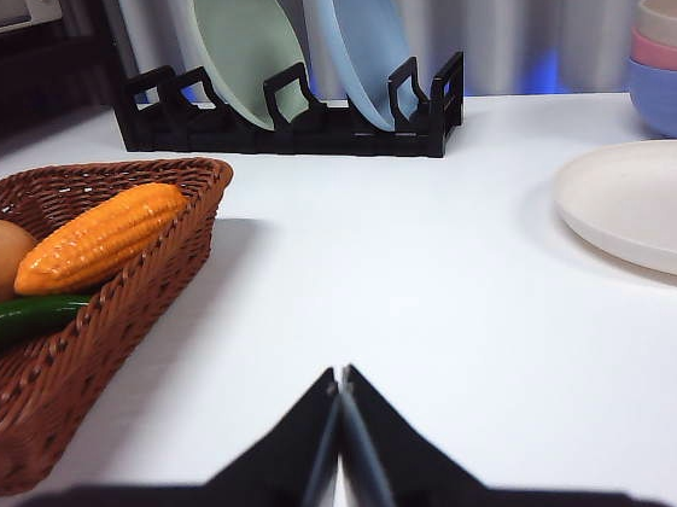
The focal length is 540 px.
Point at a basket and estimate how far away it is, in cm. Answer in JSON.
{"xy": [128, 291], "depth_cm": 27.1}
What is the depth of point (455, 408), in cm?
25.8
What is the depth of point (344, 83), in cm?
50.6
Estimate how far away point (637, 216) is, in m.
0.387
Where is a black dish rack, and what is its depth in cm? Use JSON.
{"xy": [297, 115], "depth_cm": 64.5}
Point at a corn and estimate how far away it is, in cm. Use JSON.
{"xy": [104, 235], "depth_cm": 33.9}
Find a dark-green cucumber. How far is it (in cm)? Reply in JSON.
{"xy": [6, 325], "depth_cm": 30.2}
